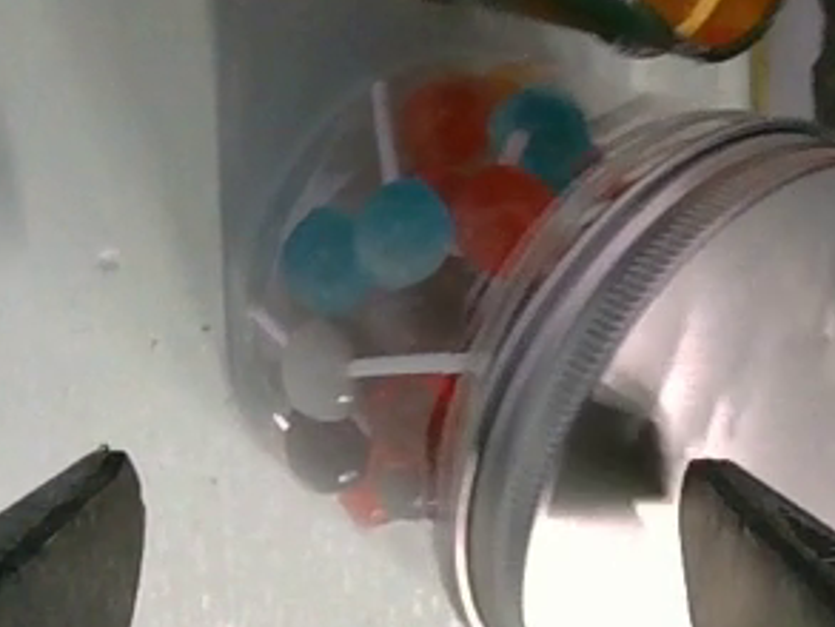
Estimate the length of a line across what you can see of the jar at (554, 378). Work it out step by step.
Real size ≈ 6.6 cm
Opposite edges: (436, 556), (732, 113)
Size in the image = √((732 - 436)² + (556 - 113)²) = 533 px
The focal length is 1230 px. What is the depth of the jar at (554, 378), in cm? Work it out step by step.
Distance from the camera = focal length · real size / size in the image = 1230 · 6.6 / 533 = 15.2 cm
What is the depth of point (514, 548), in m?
0.142
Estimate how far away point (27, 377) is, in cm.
17.0
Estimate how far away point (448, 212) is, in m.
0.164
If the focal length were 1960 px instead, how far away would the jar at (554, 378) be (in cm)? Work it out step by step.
Distance from the camera = focal length · real size / size in the image = 1960 · 6.6 / 533 = 24.3 cm
